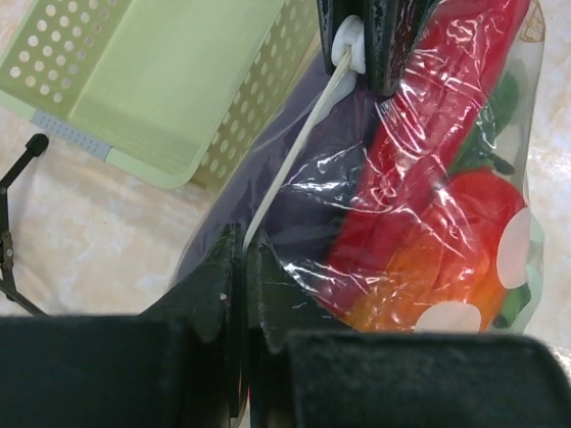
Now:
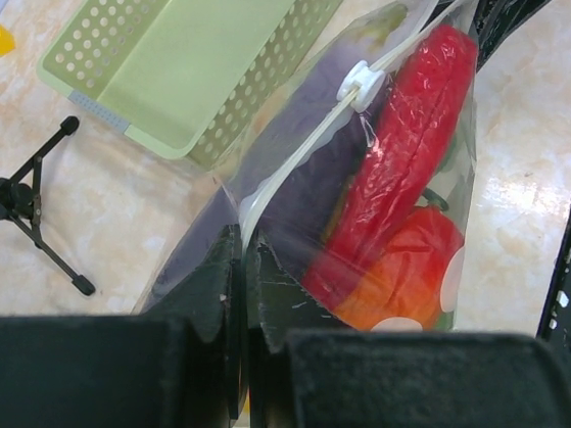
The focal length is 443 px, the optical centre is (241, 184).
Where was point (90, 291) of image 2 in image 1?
hidden
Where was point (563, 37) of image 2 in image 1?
out of view
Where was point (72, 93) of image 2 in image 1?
[34, 115]
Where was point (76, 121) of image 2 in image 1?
[44, 139]
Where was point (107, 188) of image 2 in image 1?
[88, 217]
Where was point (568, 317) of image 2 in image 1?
out of view
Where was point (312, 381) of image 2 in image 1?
on the gripper
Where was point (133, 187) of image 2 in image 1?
[118, 214]
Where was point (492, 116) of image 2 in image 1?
[555, 97]
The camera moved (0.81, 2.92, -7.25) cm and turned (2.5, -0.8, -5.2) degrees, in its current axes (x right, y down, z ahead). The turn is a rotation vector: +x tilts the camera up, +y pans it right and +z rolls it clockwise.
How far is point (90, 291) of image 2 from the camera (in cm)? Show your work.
In image 1: hidden, so can't triangulate
Depth by eye ≈ 41.2 cm
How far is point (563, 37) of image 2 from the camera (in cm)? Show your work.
In image 1: out of view, so can't triangulate
Depth by eye ≈ 35.7 cm
